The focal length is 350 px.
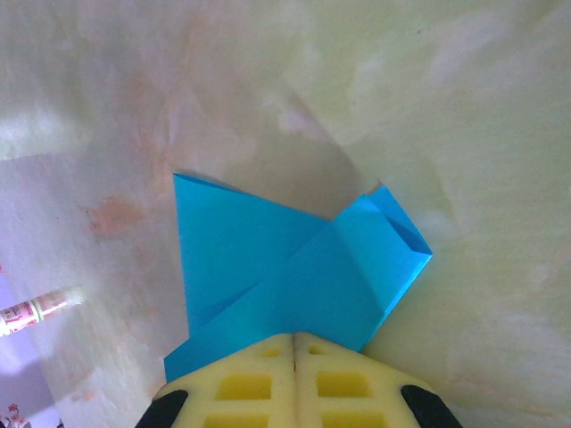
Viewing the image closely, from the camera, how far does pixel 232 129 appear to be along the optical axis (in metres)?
0.09

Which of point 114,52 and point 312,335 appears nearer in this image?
point 312,335

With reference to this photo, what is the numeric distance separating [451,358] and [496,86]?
4.9 cm

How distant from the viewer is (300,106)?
7.3 centimetres

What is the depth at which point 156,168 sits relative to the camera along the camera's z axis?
12.1 centimetres

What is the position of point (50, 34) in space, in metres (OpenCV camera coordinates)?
(-0.104, -0.079, 0.151)

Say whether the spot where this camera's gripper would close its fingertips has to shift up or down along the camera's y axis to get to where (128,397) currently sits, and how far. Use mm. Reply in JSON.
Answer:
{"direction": "down", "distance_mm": 87}

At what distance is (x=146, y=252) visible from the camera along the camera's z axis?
146 mm

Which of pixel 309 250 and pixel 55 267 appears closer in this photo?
pixel 309 250

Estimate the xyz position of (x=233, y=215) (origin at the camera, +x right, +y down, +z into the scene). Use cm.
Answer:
(-1.5, 0.0, 9.7)

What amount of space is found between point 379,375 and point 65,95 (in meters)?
0.17

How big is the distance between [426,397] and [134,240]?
13.1 cm

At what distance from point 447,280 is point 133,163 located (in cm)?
11.6

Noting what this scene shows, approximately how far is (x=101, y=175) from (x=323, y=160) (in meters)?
0.12

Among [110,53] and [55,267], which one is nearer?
[110,53]

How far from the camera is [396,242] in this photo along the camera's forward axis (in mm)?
66

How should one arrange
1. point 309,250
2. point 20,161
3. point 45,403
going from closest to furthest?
1. point 309,250
2. point 20,161
3. point 45,403

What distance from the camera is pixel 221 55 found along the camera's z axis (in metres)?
0.08

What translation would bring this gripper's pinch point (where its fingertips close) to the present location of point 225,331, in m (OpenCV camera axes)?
(-0.023, 0.003, 0.024)

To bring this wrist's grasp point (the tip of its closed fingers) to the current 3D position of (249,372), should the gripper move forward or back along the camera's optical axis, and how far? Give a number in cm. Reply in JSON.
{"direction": "back", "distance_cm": 2.1}

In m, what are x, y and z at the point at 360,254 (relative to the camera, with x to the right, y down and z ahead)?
(0.015, 0.008, 0.072)

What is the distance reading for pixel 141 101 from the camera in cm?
11.5

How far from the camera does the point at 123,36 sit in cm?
11.1

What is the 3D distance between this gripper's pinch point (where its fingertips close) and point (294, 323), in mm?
8

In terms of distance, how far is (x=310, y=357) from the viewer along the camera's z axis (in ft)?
0.25

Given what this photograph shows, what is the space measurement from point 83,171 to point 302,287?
0.14 meters

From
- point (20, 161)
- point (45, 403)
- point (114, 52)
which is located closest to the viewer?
point (114, 52)
